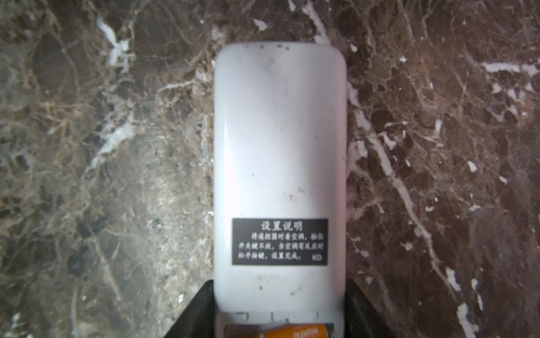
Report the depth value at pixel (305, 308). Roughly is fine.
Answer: About 8 centimetres.
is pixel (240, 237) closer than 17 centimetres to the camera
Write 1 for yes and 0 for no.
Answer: 1
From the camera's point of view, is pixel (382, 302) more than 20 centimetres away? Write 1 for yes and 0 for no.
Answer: 0
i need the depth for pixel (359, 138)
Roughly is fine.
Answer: About 12 centimetres.
